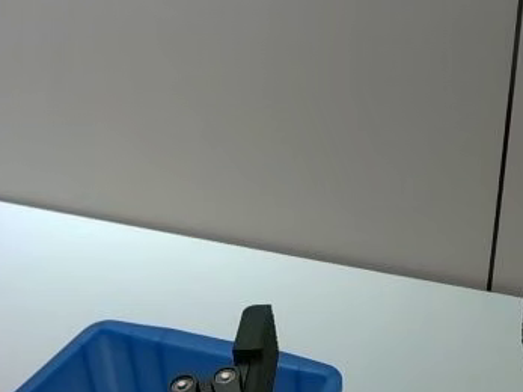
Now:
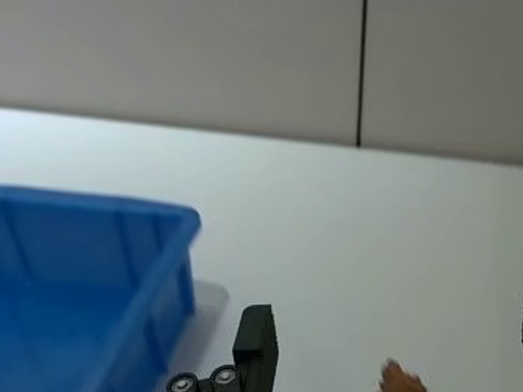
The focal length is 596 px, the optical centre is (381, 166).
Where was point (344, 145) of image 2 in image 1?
[476, 288]
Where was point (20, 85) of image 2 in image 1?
[172, 209]
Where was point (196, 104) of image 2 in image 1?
[331, 238]
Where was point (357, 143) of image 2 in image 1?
[488, 287]
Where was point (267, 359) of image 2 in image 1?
on the gripper
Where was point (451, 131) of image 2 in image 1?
out of view
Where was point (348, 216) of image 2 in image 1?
[483, 372]
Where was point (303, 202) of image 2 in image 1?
[436, 353]
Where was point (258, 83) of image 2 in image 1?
[393, 222]
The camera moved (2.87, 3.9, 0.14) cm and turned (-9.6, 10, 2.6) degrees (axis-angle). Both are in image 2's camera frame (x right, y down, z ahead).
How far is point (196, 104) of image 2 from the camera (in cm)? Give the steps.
In image 1: (331, 238)
Lens distortion: small
Corrected for the turn = (331, 238) rotated by (9.6, -10, -2.6) degrees = (225, 143)
Shift in y = 143 - 104 = 39 px
Pixels from centre = 143 - 166 = -23 px
Depth = (focal length · move down - pixels from centre · move ahead) / shift = (596 · 3.9 - (-23) · 0.14) / 39 = (2324.4 - (-3.22)) / 39 = 2327.62 / 39 = 59.7 cm
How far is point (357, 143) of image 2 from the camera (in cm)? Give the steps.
In image 1: (488, 287)
Lens distortion: small
Corrected for the turn = (488, 287) rotated by (9.6, -10, -2.6) degrees = (385, 182)
Shift in y = 182 - 143 = 39 px
Pixels from centre = 182 - 166 = 16 px
Depth = (focal length · move down - pixels from centre · move ahead) / shift = (596 · 3.9 - 16 · 0.14) / 39 = (2324.4 - 2.24) / 39 = 2322.16 / 39 = 59.5 cm
